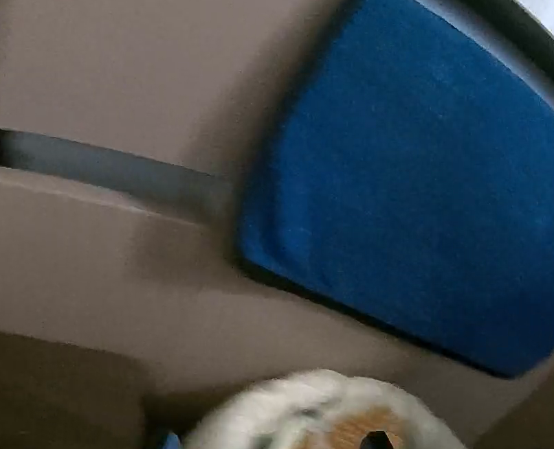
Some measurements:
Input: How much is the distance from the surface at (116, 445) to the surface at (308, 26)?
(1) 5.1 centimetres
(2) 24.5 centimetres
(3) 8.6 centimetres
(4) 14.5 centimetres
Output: 2
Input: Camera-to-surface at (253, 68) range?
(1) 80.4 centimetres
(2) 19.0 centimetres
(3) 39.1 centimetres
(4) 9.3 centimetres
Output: 2
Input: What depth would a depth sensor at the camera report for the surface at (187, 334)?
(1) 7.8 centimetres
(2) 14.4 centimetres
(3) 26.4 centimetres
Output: 3
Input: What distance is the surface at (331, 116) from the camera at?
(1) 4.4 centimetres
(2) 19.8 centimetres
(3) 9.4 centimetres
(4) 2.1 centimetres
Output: 2
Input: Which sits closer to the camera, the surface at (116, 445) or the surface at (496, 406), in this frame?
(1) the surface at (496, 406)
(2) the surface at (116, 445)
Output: 2
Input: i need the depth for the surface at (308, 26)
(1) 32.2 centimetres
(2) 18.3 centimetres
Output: 2
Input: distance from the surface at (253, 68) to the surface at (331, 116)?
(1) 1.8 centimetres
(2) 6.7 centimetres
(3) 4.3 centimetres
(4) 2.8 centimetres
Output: 3
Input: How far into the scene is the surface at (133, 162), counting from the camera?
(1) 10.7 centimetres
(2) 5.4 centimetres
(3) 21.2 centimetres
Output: 3
